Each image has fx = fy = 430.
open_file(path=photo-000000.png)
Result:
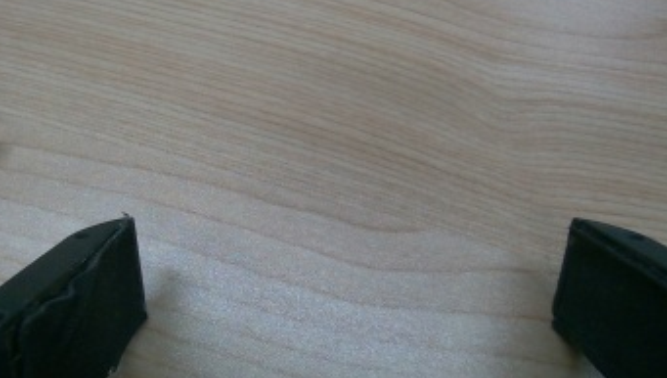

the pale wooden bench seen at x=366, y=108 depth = 12.5 centimeters.
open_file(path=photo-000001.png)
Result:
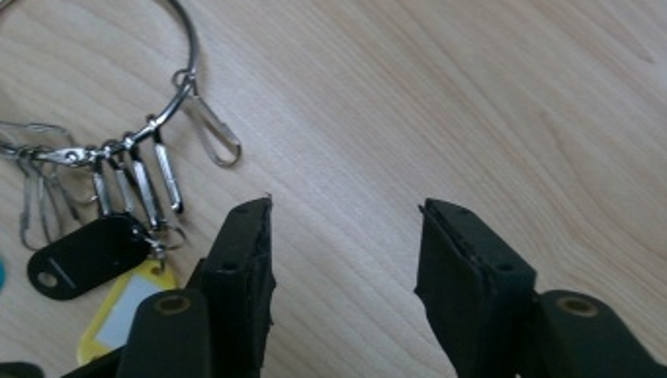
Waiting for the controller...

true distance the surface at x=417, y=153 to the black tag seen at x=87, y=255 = 13.4 centimeters.
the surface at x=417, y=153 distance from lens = 18.2 centimeters.
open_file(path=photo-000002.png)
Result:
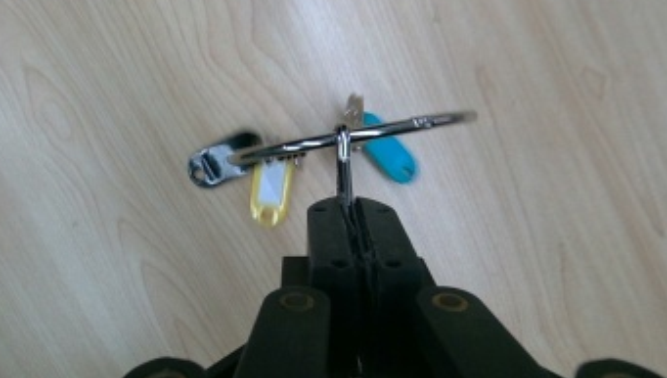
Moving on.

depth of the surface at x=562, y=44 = 25.1 centimeters.
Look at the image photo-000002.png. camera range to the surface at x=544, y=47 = 25.0 centimeters.
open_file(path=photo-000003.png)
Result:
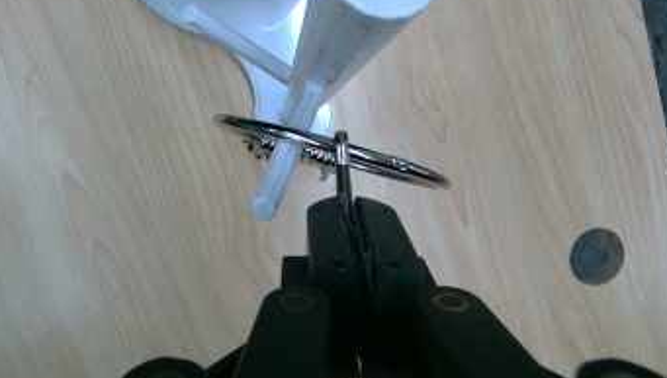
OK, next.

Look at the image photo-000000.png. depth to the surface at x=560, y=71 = 13.6 centimeters.
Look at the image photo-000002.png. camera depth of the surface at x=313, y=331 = 6.3 centimeters.
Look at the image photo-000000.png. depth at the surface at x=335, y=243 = 10.5 centimeters.
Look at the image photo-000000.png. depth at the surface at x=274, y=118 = 12.2 centimeters.
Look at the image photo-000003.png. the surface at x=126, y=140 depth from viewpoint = 30.4 centimeters.
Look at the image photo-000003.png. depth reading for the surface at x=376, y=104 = 33.1 centimeters.
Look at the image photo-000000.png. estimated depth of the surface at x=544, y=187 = 11.6 centimeters.
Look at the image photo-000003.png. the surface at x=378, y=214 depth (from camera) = 10.3 centimeters.
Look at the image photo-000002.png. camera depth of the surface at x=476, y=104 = 24.9 centimeters.
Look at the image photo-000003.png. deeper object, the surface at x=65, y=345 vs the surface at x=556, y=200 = The surface at x=556, y=200.
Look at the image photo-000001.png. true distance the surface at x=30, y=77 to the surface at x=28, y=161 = 3.3 centimeters.
